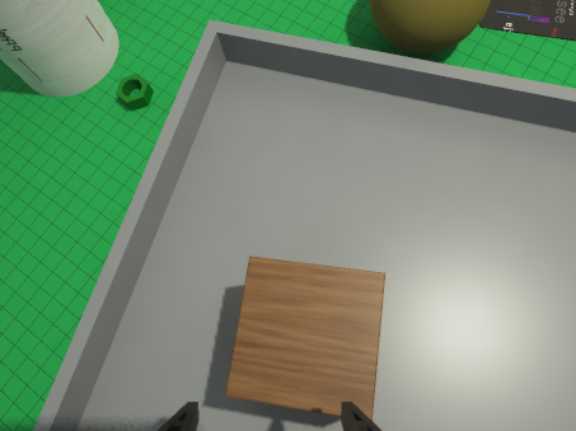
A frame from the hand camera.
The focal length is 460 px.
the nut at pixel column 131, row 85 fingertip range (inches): 7.8
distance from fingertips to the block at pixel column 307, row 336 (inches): 1.4
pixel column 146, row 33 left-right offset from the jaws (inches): 2.8 left
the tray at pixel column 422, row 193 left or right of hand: right
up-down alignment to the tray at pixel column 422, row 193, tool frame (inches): 2.1 up
